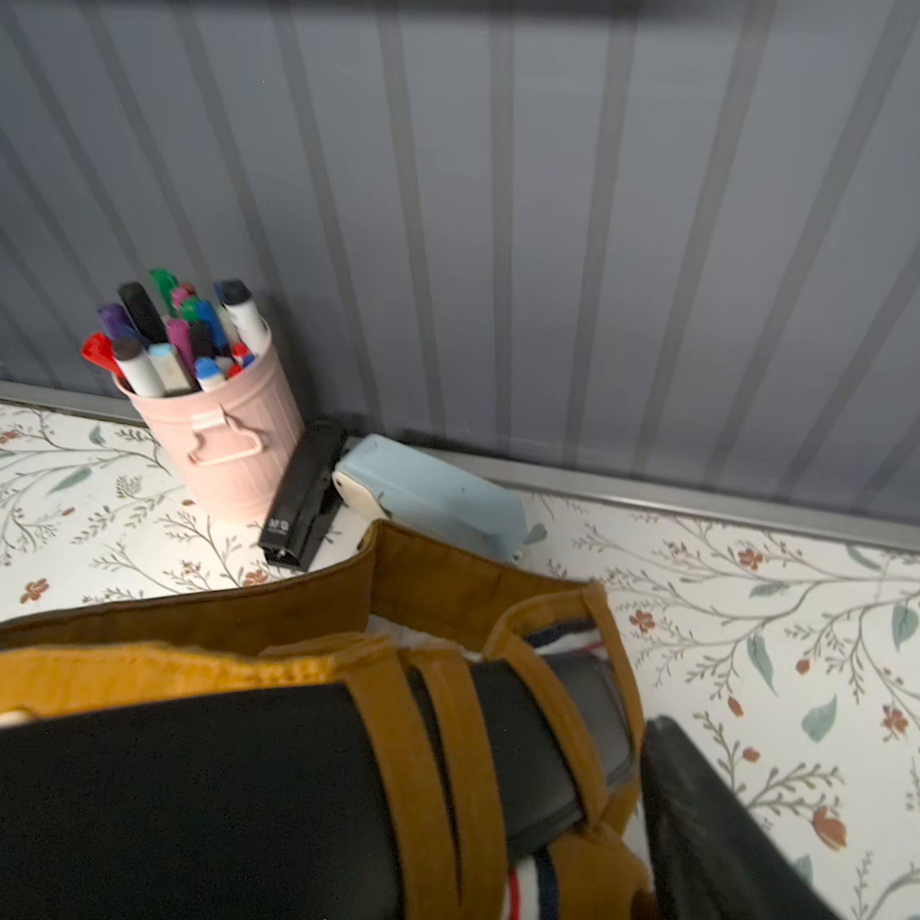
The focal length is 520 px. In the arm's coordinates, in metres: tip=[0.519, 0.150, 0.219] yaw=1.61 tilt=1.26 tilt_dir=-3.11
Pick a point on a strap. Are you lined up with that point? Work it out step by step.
Strap: at (441, 662)
Where the gripper would land if it went straight down: (501, 909)
Error right in the picture: about -0.012 m
Error up in the picture: about 0.004 m
Picture right, in the arm's axes = (cos(yaw), sin(yaw)) = (cos(1.61), sin(1.61)) = (-0.039, 0.999)
Picture up, in the arm's axes = (-sin(yaw), cos(yaw)) = (-0.999, -0.039)
Move = error right * picture right + error up * picture up = -0.012 * (-0.039, 0.999) + 0.004 * (-0.999, -0.039) = (-0.004, -0.012) m
Goal = tip + move = (0.519, 0.150) + (-0.004, -0.012) = (0.515, 0.138) m
Length of the move = sqrt((-0.004)^2 + (-0.012)^2) = 0.013 m
Lined up (within 0.02 m)? 0.013 < 0.02, so yes
